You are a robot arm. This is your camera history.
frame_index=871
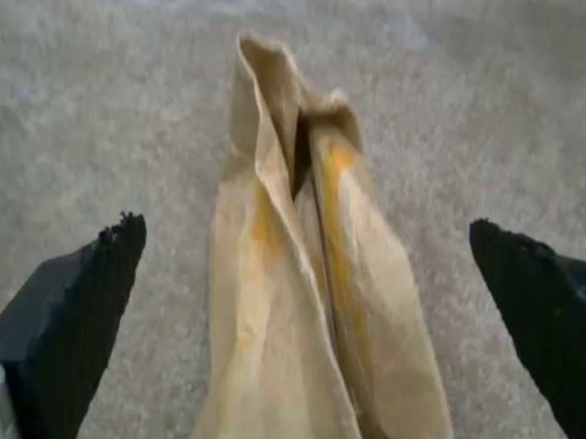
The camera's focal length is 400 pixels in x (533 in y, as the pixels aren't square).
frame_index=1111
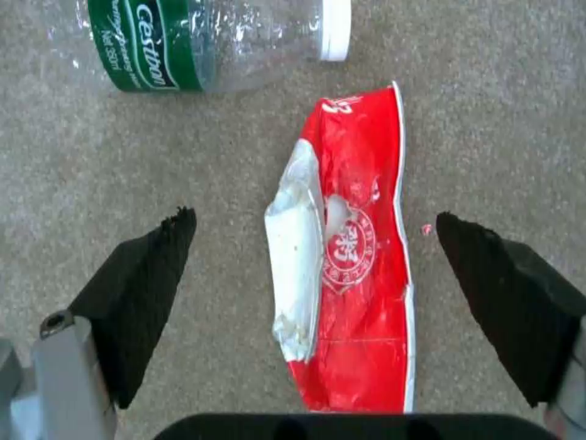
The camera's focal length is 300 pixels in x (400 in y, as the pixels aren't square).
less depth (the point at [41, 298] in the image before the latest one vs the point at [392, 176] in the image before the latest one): The point at [41, 298] in the image before the latest one
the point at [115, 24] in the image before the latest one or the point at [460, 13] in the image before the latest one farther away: The point at [460, 13] in the image before the latest one
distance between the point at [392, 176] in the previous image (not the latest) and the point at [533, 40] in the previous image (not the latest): 188 mm
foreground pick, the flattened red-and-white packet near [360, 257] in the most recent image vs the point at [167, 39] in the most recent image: The point at [167, 39] in the most recent image
